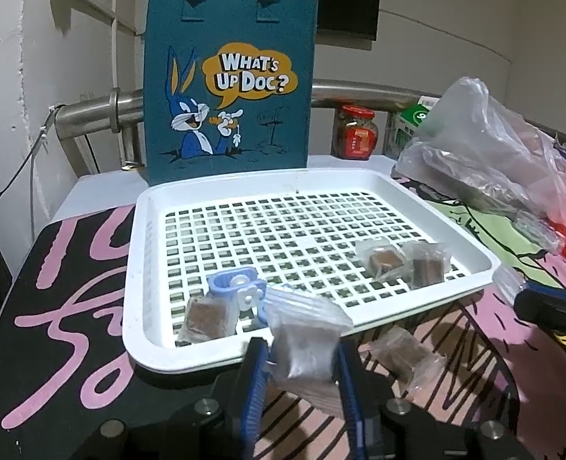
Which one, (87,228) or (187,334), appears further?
(87,228)

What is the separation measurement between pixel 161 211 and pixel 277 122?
0.242m

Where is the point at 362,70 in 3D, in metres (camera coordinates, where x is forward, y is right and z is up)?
(1.661, 0.448, 0.955)

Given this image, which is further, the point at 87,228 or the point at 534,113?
the point at 534,113

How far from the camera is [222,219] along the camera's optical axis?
33.9 cm

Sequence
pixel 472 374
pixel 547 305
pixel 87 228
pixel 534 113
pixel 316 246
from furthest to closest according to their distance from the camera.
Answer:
pixel 534 113
pixel 87 228
pixel 316 246
pixel 472 374
pixel 547 305

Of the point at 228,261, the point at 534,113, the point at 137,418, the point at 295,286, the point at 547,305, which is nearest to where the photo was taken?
the point at 547,305

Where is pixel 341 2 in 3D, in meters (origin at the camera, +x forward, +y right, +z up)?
(1.335, 0.281, 1.216)

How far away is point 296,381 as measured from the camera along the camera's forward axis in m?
0.104

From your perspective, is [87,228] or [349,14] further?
[349,14]

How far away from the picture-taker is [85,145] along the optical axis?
1.906ft

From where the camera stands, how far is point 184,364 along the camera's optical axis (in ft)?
0.499

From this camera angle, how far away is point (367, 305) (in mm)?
194

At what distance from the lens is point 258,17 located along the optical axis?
0.401m

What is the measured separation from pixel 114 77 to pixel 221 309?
3.289ft

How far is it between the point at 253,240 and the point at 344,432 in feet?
0.649

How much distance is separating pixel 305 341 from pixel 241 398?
0.038 metres

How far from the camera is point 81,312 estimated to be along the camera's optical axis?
0.722 feet

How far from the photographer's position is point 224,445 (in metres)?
0.065

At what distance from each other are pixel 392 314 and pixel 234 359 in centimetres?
10.4

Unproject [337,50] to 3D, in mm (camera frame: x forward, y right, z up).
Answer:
(1559, 284, 1017)

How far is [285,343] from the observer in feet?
0.363

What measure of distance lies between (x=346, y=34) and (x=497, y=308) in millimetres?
1668
